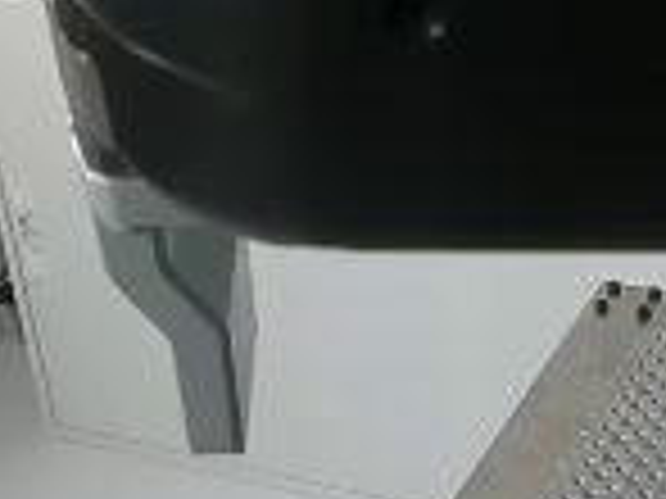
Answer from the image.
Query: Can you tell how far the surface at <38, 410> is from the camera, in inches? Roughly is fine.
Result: 86 in.
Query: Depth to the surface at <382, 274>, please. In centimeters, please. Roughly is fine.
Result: 174 cm.
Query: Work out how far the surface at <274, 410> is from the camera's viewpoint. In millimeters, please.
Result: 1915 mm.
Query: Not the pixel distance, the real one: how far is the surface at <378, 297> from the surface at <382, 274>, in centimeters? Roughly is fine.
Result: 4 cm.
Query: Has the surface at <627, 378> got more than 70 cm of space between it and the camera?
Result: Yes.
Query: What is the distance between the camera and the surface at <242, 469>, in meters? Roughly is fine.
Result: 2.00 m.
